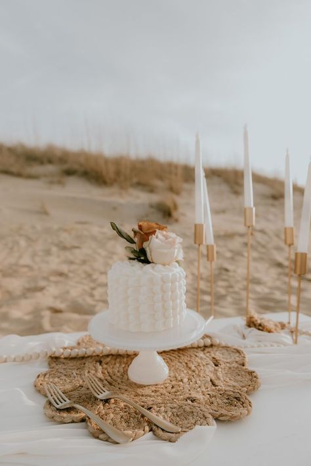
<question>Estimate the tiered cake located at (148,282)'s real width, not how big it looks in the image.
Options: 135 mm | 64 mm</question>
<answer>135 mm</answer>
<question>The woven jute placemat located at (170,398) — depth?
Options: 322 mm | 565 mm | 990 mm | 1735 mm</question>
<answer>990 mm</answer>
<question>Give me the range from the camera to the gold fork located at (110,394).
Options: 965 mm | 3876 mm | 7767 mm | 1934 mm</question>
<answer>965 mm</answer>
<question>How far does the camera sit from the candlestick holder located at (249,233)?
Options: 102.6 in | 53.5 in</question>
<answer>53.5 in</answer>
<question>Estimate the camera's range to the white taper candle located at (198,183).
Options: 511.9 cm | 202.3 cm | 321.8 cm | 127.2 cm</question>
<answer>127.2 cm</answer>
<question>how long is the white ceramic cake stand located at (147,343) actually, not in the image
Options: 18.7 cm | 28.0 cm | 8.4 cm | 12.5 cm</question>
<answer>18.7 cm</answer>
